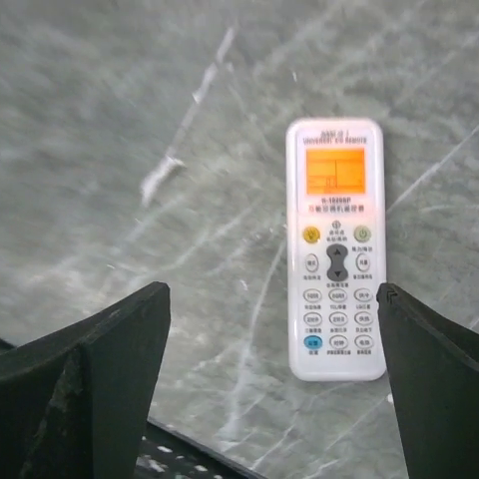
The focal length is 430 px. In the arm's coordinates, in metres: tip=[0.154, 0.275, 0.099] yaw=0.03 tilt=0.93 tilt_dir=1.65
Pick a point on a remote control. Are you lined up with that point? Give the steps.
Remote control: at (334, 145)
Going straight down, the gripper lands at: (286, 282)
Offset right in the image ≈ 0.024 m
Offset up in the image ≈ 0.068 m
Image right, in the arm's axes = (cos(yaw), sin(yaw)) = (cos(0.03), sin(0.03)) = (1.000, 0.030)
Image up, in the arm's axes = (-sin(yaw), cos(yaw)) = (-0.030, 1.000)
Move = offset right * image right + offset up * image up = 0.024 * (1.000, 0.030) + 0.068 * (-0.030, 1.000) = (0.022, 0.069) m
Goal = tip + move = (0.154, 0.275) + (0.022, 0.069) = (0.176, 0.344) m
Distance to move = sqrt(0.022^2 + 0.069^2) = 0.072 m
Lined up (within 0.02 m)? 0.072 >= 0.02, so no
